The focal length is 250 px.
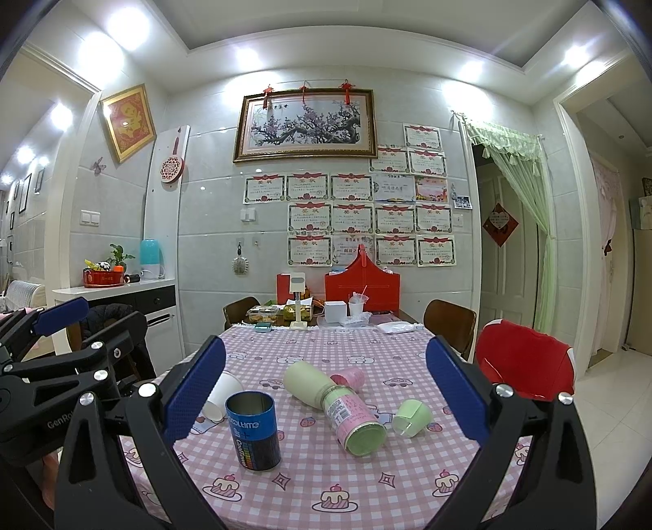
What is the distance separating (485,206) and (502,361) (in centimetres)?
204.4

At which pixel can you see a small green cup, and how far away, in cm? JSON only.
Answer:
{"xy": [412, 417], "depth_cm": 32.6}

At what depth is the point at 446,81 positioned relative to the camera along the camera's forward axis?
1475 mm

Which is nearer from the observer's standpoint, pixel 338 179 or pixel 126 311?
pixel 126 311

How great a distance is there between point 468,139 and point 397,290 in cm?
126.4

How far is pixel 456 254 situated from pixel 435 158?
670mm

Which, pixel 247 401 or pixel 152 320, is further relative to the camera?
pixel 152 320

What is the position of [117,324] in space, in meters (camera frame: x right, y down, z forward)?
(-0.116, 0.032, 0.103)

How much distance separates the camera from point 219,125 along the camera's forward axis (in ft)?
5.093

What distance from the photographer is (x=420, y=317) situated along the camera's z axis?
1.539 meters

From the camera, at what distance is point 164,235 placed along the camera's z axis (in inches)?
61.48

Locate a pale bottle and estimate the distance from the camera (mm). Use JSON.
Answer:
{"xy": [305, 383], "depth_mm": 447}

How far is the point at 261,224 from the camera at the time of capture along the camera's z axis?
1561mm

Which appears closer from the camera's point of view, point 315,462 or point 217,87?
point 315,462

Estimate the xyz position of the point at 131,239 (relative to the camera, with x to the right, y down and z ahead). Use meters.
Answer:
(-1.402, -0.194, 1.426)

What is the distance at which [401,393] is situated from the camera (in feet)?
1.603

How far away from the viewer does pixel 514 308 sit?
185.6cm

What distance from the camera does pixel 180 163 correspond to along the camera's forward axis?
1492 mm

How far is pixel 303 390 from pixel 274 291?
1.161 meters
